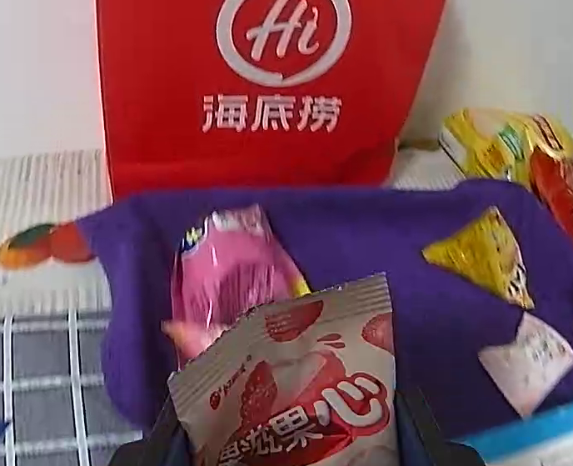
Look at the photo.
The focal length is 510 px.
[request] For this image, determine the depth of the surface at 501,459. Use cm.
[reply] 20.6
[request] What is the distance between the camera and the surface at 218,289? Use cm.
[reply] 26.4
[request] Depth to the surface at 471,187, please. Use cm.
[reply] 41.7
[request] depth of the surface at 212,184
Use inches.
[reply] 14.6
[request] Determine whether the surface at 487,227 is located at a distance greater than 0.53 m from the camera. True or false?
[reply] false
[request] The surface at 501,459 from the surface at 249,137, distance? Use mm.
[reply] 259
